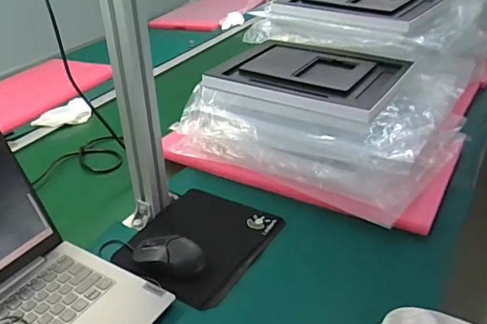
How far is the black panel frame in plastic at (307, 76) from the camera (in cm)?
82.2
